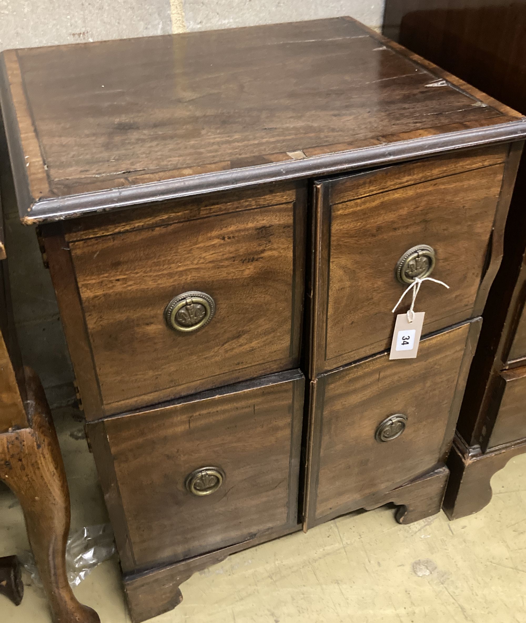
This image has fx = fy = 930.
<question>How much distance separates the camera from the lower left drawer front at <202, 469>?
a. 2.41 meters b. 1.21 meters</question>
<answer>b</answer>
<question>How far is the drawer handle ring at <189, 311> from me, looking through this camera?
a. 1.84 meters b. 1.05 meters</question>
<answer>b</answer>
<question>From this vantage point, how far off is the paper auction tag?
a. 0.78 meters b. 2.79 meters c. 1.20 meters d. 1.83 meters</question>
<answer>c</answer>
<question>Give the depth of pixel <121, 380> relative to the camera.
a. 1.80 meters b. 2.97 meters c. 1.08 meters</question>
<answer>c</answer>
